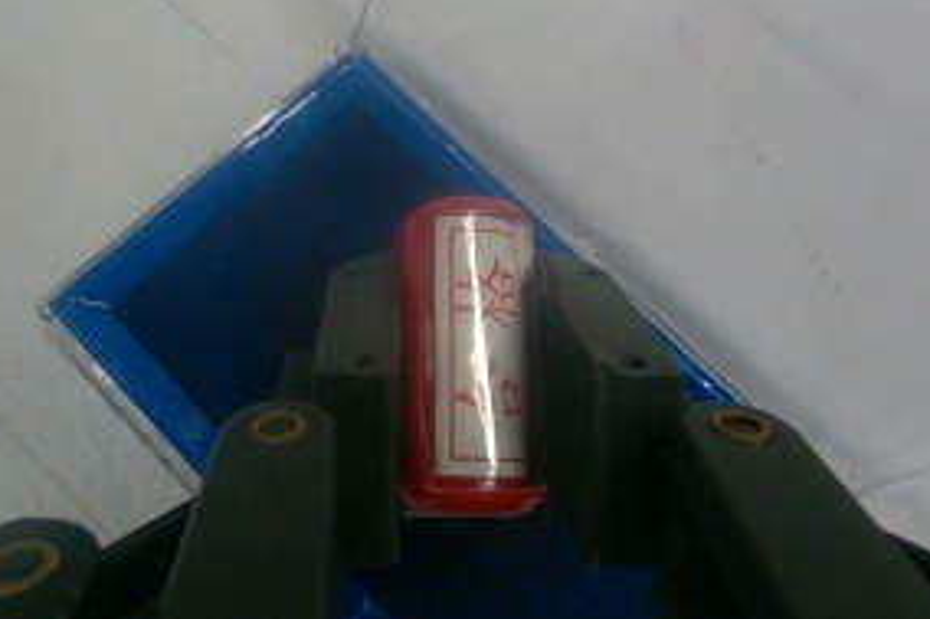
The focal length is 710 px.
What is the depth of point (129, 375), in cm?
13.4
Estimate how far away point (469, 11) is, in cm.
17.9
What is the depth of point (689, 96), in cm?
17.7
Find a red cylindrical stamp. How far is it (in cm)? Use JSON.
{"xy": [463, 250], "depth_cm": 9.6}
